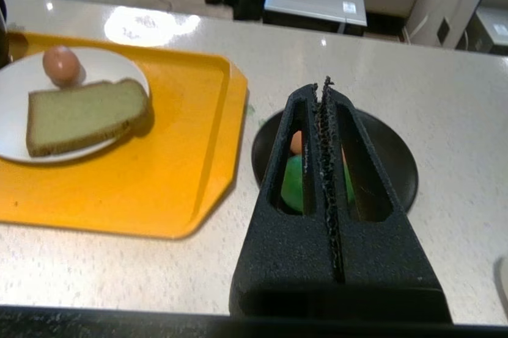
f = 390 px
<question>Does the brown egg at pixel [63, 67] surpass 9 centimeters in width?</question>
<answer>no</answer>
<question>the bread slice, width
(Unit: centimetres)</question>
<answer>13.1</answer>
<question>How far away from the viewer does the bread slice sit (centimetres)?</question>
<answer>44.7</answer>
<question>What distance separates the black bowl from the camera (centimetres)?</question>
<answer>49.2</answer>
